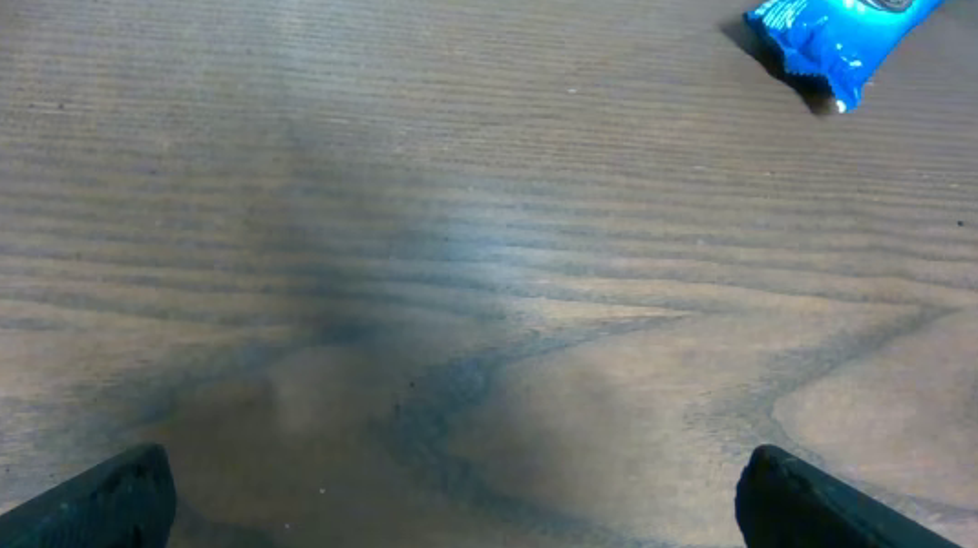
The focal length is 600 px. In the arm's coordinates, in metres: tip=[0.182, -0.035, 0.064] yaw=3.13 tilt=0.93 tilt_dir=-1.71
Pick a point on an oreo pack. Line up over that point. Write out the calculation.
Oreo pack: at (836, 21)
Where the gripper would land: (398, 514)
Offset right in the image ≈ 0.174 m
Offset up in the image ≈ 0.195 m
Image right, in the arm's axes = (cos(yaw), sin(yaw)) = (cos(3.13), sin(3.13)) = (-1.000, 0.012)
Image up, in the arm's axes = (-sin(yaw), cos(yaw)) = (-0.012, -1.000)
Move = offset right × image right + offset up × image up = 0.174 × (-1.000, 0.012) + 0.195 × (-0.012, -1.000) = (-0.176, -0.193) m
Target = tip + move = (0.182, -0.035) + (-0.176, -0.193) = (0.006, -0.228) m
Distance to move = √((-0.176)² + (-0.193)²) = 0.261 m
Lined up before the move (within 0.02 m)? 0.261 ≥ 0.02, so no
